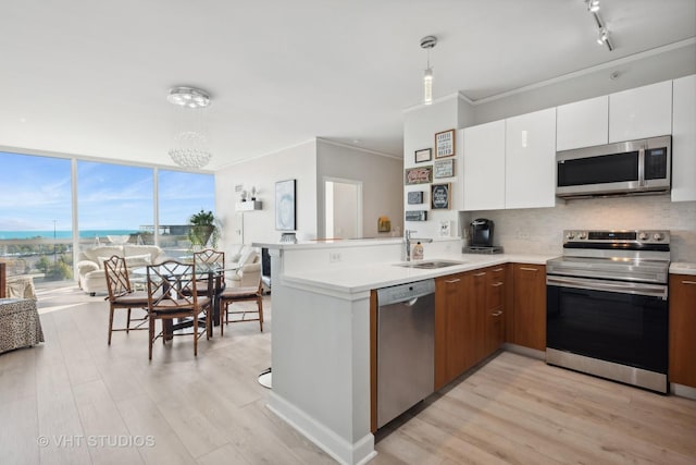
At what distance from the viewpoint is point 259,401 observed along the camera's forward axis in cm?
224

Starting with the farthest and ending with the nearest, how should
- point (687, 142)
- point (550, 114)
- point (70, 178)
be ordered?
point (70, 178)
point (550, 114)
point (687, 142)

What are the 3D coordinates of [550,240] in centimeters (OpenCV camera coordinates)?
(208, 8, 330)

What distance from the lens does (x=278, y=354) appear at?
212cm

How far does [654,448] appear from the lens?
68.7 inches

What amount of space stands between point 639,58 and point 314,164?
13.7 ft

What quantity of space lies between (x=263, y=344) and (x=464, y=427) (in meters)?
2.09

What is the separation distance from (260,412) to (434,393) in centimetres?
122

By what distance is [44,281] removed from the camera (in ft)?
21.1

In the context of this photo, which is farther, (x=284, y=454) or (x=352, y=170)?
(x=352, y=170)

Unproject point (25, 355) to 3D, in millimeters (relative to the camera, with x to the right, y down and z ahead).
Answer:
(-3069, 1170, 3070)

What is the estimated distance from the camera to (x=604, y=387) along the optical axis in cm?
242

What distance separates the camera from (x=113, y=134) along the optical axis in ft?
16.9

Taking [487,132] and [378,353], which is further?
[487,132]

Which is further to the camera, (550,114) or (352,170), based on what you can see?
(352,170)

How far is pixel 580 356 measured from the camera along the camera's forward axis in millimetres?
2621

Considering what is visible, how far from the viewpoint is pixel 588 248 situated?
2.96 meters

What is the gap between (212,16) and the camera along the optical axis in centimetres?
231

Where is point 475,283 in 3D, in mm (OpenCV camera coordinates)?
(1027, 411, 2592)

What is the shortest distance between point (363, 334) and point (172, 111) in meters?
4.02

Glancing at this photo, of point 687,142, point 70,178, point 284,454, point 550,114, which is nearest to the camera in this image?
point 284,454

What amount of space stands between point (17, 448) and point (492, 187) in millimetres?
4001

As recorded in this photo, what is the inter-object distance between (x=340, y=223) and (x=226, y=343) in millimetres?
4478
